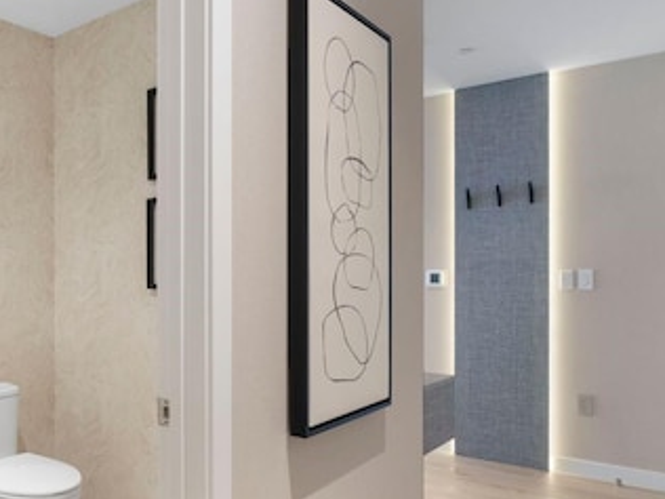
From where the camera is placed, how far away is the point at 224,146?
1491 mm

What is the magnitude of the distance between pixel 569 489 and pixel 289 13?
341cm

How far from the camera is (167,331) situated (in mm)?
1476

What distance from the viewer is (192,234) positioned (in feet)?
4.80

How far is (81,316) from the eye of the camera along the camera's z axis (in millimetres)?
3197

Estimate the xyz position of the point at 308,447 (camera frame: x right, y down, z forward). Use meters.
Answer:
(-0.06, 0.49, 1.76)

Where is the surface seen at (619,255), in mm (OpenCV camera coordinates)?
(1582, 46, 4382)

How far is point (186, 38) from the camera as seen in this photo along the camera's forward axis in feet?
4.87

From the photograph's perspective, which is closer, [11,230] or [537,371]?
[11,230]

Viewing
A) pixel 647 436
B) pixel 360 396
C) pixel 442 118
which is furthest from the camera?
pixel 442 118

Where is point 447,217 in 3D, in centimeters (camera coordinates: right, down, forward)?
(75, -21, 505)

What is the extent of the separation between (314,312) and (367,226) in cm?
37

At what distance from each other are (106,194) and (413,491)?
1829mm

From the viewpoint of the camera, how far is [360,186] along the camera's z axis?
1.96 meters

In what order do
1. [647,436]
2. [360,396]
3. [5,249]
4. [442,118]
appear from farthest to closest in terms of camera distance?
[442,118] > [647,436] > [5,249] > [360,396]

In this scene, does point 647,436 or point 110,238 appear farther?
point 647,436

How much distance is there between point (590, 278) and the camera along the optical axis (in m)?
4.46

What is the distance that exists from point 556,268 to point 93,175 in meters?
2.85

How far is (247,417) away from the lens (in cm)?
154

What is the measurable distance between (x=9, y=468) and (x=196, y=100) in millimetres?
1864

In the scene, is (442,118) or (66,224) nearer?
(66,224)

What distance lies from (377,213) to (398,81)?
0.48 meters

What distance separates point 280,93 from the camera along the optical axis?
5.54 ft
